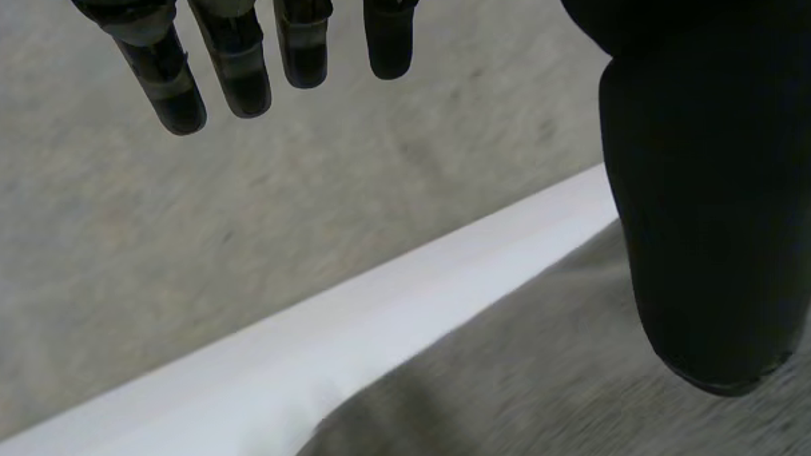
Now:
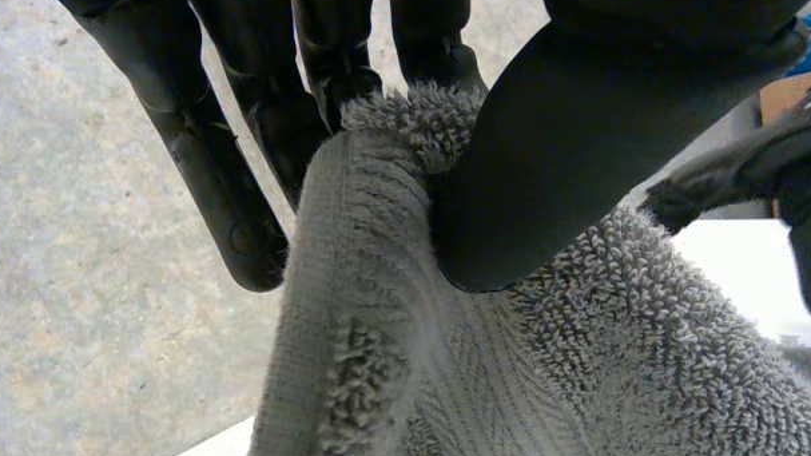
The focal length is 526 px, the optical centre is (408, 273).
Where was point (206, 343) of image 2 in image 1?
[295, 192]
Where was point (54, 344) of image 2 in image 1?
[134, 181]
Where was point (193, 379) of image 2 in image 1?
[281, 233]
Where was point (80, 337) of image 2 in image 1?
[161, 176]
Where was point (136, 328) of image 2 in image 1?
[220, 169]
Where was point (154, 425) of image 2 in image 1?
[242, 282]
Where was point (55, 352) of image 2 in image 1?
[136, 190]
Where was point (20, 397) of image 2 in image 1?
[103, 237]
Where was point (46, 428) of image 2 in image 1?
[130, 273]
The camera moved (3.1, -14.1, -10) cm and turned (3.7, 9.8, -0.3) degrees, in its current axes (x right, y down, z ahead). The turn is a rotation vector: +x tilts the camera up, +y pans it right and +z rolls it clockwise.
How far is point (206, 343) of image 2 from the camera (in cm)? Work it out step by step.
Match in image 1: (295, 192)
Lens distortion: small
With the camera's turn undone = (295, 192) rotated by (-3.7, -9.8, 0.3) degrees = (198, 222)
Shift in y = 222 - 343 = -121 px
Pixels from centre = 222 - 273 = -51 px
Depth = (focal length * move down - pixels from centre * move ahead) / shift = (526 * (-14.1) - (-51) * (-10)) / (-121) = (-7416.6 - 510) / (-121) = -7926.6 / (-121) = 65.5 cm
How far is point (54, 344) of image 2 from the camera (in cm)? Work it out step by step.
Match in image 1: (134, 181)
Lens distortion: small
With the camera's turn undone = (134, 181) rotated by (-3.7, -9.8, 0.3) degrees = (11, 205)
Shift in y = 205 - 344 = -139 px
Pixels from centre = 205 - 273 = -68 px
Depth = (focal length * move down - pixels from centre * move ahead) / shift = (526 * (-14.1) - (-68) * (-10)) / (-139) = (-7416.6 - 680) / (-139) = -8096.6 / (-139) = 58.2 cm
